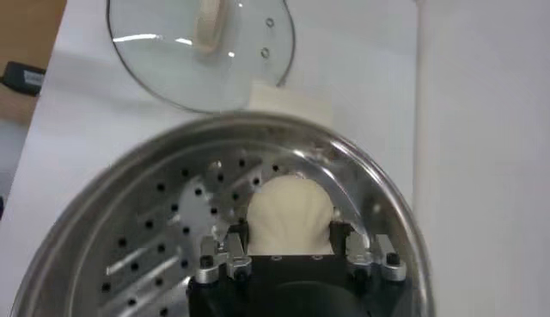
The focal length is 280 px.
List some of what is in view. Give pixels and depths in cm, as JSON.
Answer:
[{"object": "baozi", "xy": [288, 206], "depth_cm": 22.4}, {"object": "pot wall", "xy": [112, 198], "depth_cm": 23.0}]

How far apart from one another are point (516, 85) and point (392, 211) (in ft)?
1.053

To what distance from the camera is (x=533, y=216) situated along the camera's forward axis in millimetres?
360

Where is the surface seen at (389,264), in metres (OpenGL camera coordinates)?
(0.060, -0.054, -0.151)

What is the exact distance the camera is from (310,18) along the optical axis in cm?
50.8

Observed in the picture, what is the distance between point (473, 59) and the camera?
467mm

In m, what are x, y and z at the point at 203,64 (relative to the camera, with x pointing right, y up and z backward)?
(-0.115, 0.154, -0.439)

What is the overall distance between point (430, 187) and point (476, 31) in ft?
0.895

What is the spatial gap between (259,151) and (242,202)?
0.171 ft

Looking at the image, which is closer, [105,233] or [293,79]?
[105,233]

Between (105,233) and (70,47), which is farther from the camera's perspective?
(70,47)

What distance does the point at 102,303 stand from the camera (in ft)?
0.749

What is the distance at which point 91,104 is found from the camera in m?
0.385

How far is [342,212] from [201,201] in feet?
0.451

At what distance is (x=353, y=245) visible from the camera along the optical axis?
0.174m

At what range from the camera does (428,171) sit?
524 millimetres

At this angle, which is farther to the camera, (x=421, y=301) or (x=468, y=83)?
(x=468, y=83)

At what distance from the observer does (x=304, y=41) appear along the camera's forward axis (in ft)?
1.632
